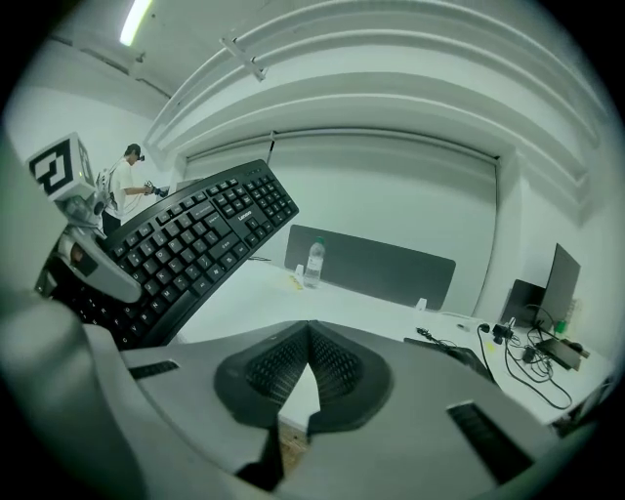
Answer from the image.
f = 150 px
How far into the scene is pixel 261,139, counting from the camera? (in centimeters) ~112.3 centimeters.
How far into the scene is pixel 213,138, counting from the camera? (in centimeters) ~118.6 centimeters.
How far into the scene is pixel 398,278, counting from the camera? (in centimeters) ~58.4 centimeters.
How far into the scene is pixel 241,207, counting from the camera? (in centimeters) ~21.6 centimeters.
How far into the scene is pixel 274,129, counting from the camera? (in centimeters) ~102.7 centimeters.
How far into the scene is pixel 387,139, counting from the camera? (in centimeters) ~79.2 centimeters.
